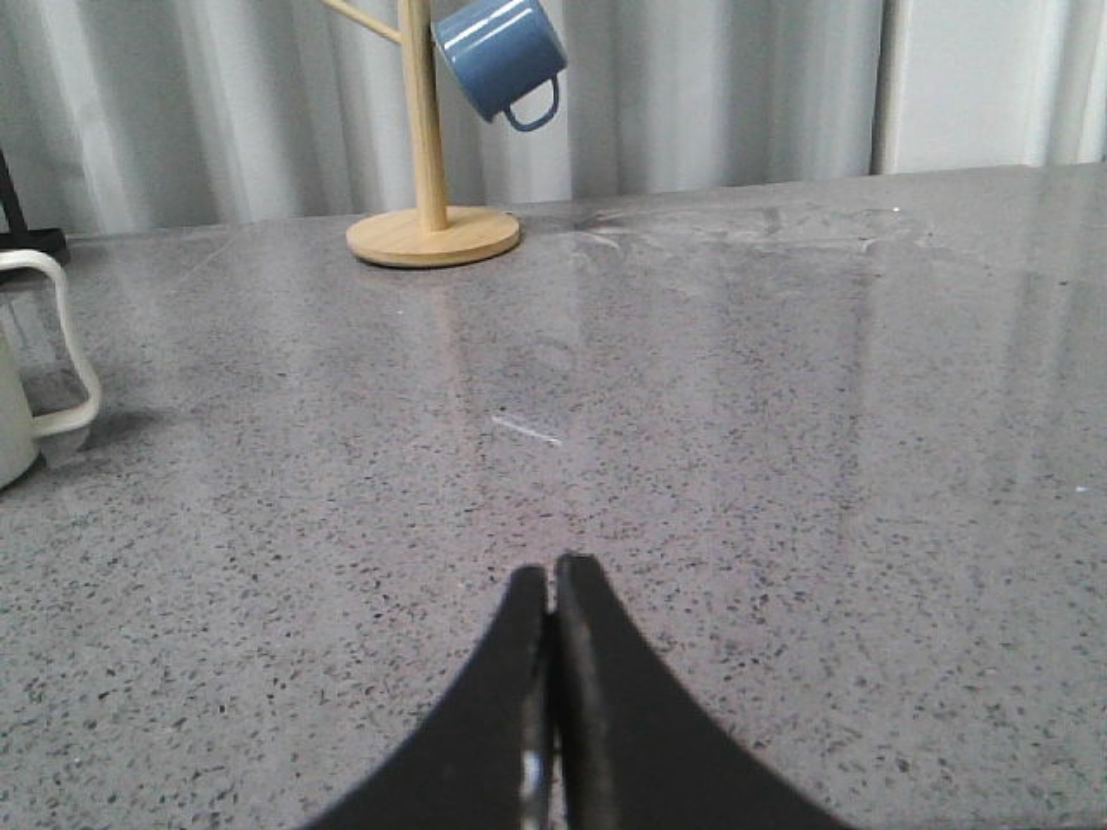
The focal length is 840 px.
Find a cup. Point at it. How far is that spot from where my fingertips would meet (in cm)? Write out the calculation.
Where the fingertips would meet: pixel (565, 627), depth ≈ 11.7 cm
Cup: pixel (502, 51), depth ≈ 53.1 cm
Ahead = object depth − fingertip depth = 53.1 − 11.7 = 41.4 cm
Right of the fingertips ≈ -3.7 cm
Down from the fingertips ≈ -24.8 cm
Straight-line distance = √(ahead² + right² + down²) = √(41.4² + (-3.7)² + (-24.8)²) = 48.4 cm
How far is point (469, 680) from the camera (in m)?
0.084
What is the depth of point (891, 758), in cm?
18.8
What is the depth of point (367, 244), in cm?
57.7
